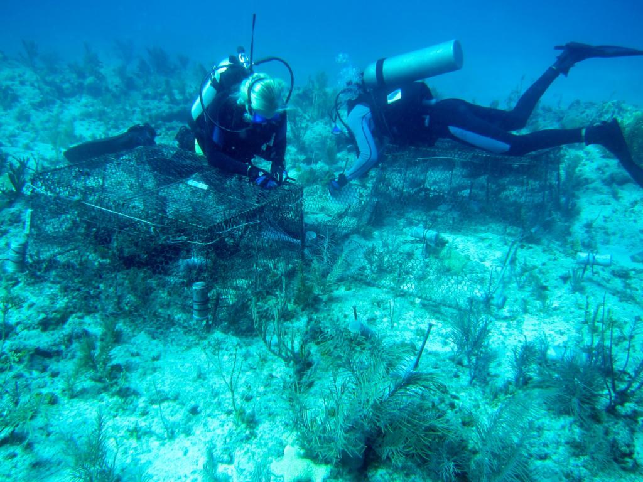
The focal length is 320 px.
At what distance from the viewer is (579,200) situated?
6535 millimetres

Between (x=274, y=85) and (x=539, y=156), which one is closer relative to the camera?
(x=274, y=85)

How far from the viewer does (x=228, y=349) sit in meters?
3.35

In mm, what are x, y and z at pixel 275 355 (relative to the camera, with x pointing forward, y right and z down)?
(3248, -468, 1162)

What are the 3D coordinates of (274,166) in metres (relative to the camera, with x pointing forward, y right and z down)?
(4.98, -0.74, -1.17)

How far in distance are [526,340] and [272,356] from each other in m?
2.64

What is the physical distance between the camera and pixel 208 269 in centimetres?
331

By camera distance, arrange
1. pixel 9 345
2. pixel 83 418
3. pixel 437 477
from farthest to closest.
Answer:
pixel 9 345 → pixel 83 418 → pixel 437 477

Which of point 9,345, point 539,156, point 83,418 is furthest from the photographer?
point 539,156

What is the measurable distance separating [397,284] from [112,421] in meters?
3.27

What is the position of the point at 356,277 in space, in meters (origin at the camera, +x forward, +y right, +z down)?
(4.46, 0.49, 0.50)

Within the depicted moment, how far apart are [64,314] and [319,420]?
3093 millimetres

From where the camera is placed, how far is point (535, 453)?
2.48 meters

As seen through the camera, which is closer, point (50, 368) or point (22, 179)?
point (50, 368)

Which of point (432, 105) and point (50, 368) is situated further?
point (432, 105)

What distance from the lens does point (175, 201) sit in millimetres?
4043

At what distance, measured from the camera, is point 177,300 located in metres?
3.60

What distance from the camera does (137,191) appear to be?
170 inches

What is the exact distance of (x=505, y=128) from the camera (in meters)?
6.24

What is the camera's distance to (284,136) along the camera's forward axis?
197 inches

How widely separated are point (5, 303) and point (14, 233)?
101 inches

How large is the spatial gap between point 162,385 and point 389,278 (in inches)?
115

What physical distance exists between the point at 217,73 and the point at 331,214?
9.80ft
